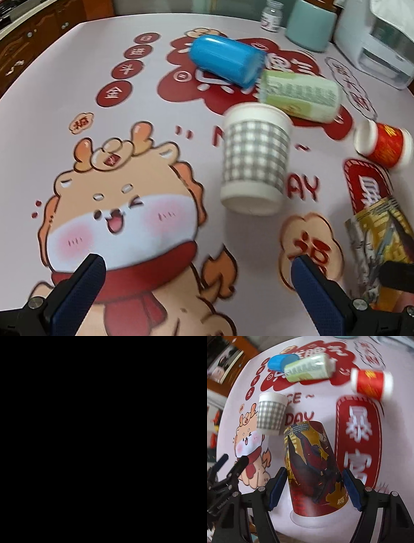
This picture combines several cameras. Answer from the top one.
* **closest to lens, the teal canister at <312, 23> or the blue cup at <226, 59>:** the blue cup
* **dist the teal canister at <312, 23> to the blue cup at <226, 59>:** 12.1 inches
* **3D dist the pink printed tablecloth at <18, 173> to the grey checked cup at <255, 159>:** 11.4 inches
